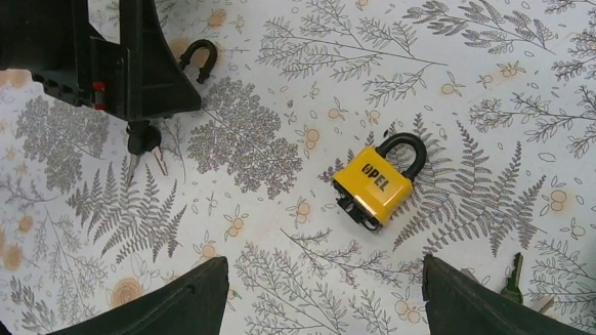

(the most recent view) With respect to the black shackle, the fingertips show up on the left side of the frame.
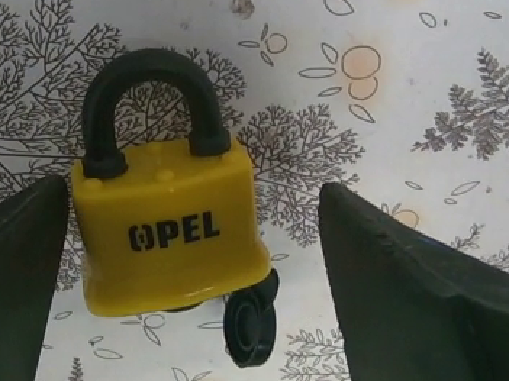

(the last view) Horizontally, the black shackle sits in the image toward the left.
